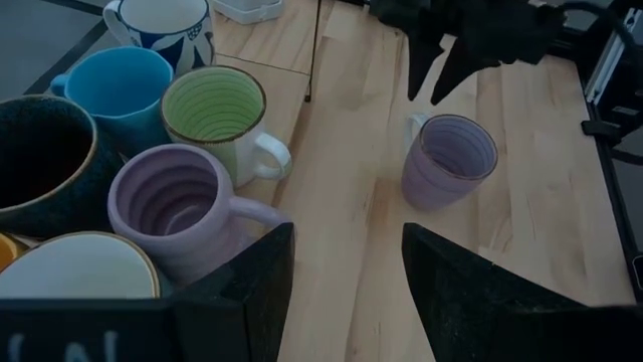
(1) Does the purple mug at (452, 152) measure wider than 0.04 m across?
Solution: Yes
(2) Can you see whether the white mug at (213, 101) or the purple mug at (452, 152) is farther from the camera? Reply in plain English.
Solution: The more distant is the purple mug.
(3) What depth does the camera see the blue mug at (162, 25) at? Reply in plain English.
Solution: That's 0.311 m.
